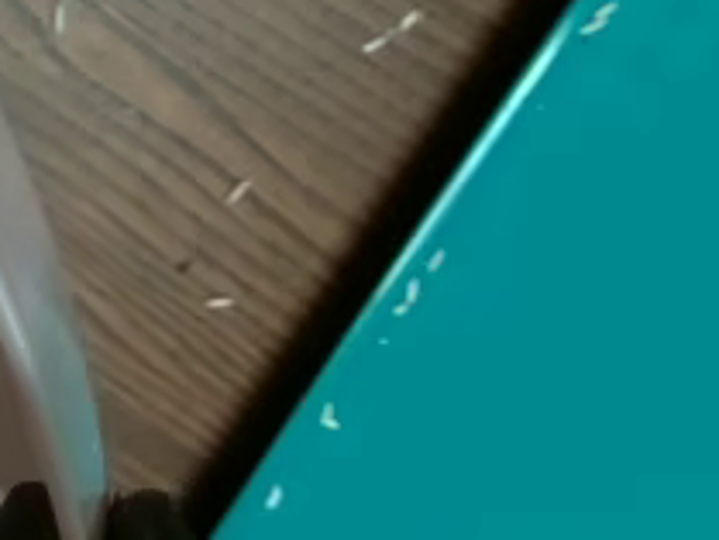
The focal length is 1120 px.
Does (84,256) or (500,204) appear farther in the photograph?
(500,204)

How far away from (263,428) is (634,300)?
105 millimetres

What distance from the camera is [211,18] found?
9.48 inches

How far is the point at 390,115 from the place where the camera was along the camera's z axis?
27.0cm

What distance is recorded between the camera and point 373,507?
302mm

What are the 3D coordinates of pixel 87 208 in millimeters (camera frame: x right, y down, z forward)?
(-59, -13, 242)

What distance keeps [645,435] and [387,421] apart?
0.265ft

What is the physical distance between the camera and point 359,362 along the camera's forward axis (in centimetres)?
28.4

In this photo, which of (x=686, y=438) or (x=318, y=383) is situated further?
(x=686, y=438)

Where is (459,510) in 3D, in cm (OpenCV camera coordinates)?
(2.4, 6.2, 31.6)

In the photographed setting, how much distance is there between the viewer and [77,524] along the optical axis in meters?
0.081

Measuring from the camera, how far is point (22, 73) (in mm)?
225

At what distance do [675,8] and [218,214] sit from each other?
125 millimetres

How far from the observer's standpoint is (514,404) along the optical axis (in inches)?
12.28

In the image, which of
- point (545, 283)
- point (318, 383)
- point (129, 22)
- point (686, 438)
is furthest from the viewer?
point (686, 438)

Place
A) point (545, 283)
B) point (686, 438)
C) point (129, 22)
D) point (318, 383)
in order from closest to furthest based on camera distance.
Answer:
point (129, 22) < point (318, 383) < point (545, 283) < point (686, 438)

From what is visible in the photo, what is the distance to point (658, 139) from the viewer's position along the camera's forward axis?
0.305 meters

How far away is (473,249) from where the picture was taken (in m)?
0.290

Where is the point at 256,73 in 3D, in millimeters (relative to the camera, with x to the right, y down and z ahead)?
(-23, -44, 250)

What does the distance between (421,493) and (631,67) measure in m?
0.120

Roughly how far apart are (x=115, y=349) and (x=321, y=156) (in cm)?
6.5

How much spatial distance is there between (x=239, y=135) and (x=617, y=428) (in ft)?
0.463
